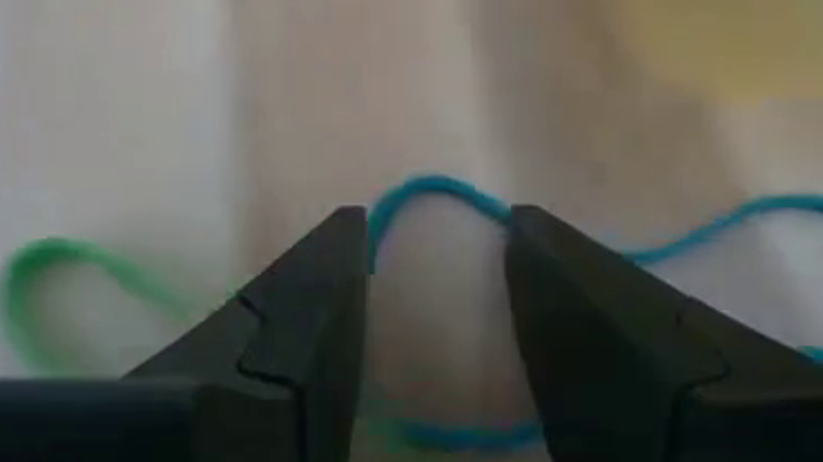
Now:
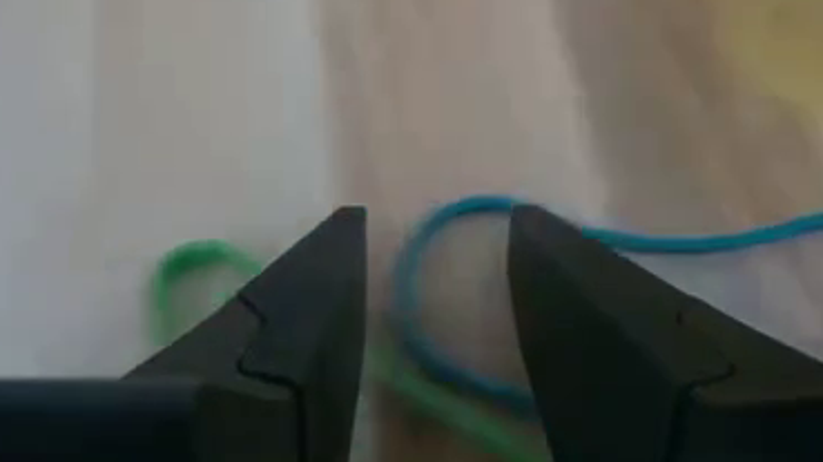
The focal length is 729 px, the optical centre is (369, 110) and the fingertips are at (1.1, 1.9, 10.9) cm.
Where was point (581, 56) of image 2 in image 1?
[487, 39]
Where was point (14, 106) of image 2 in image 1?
out of view
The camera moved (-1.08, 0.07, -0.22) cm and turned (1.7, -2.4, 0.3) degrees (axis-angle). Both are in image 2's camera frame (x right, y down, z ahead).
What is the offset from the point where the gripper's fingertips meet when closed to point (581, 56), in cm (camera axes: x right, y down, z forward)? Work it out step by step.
Same point in image 1: (487, 39)
Lens distortion: small
With the camera's turn undone = (487, 39) rotated by (-1.7, 2.4, -0.3) degrees = (518, 60)
Parallax in x = 518 − 581 = -63 px
Pixels from centre = 518 − 369 = 149 px
Depth = (focal length × move right − pixels from centre × move ahead) ÷ parallax = (729 × (-1.08) − 149 × (-0.22)) ÷ (-63) = (-787.32 − (-32.78)) ÷ (-63) = -754.54 ÷ (-63) = 12.0 cm
Right of the camera = (x − centre x) × depth ÷ focal length = (581 − 369) × 12.0 ÷ 729 = 3.5 cm
Down from the camera = (y − centre y) × depth ÷ focal length = (56 − 110) × 12.0 ÷ 729 = -0.9 cm
Offset = (right, down, depth) − fingertips = (3.5, -0.9, 12.0) − (1.1, 1.9, 10.9) = (2.4, -2.8, 1.1) cm
Between the fingers? no
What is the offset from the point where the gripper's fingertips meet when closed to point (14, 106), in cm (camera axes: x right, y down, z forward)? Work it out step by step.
Same point in image 1: out of view, so can't triangulate
Estimated depth ≈ 13.5 cm
Right of the camera = (x − centre x) × depth ÷ focal length = (14 − 369) × 13.5 ÷ 729 = -6.6 cm
Down from the camera = (y − centre y) × depth ÷ focal length = (106 − 110) × 13.5 ÷ 729 = -0.1 cm
Offset = (right, down, depth) − fingertips = (-6.6, -0.1, 13.5) − (1.1, 1.9, 10.9) = (-7.7, -2.0, 2.6) cm
Between the fingers? no
